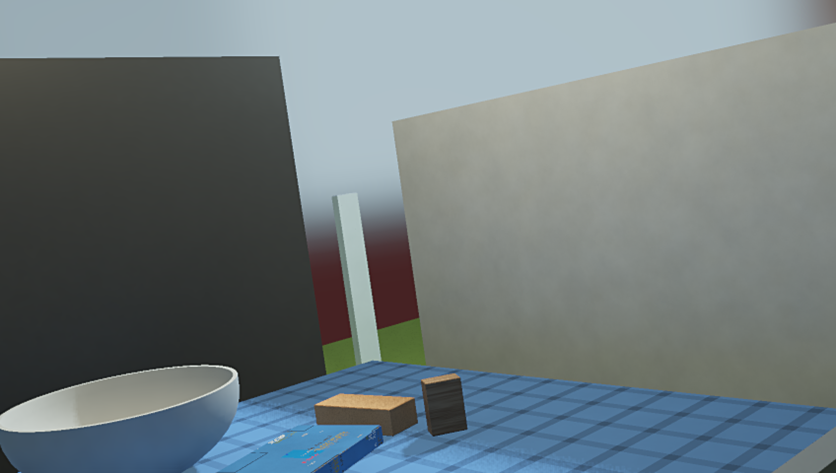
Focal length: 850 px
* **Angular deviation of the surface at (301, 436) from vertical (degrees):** 90
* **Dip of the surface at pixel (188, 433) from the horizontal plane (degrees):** 72
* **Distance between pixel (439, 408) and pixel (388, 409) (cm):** 6.2
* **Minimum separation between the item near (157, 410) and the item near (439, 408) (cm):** 20.8
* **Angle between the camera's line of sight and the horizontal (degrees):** 4
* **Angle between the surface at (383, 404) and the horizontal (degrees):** 1
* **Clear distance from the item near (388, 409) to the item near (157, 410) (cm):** 10.3
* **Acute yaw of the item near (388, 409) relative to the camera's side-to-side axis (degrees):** 36
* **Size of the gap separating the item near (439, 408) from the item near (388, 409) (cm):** 3.2
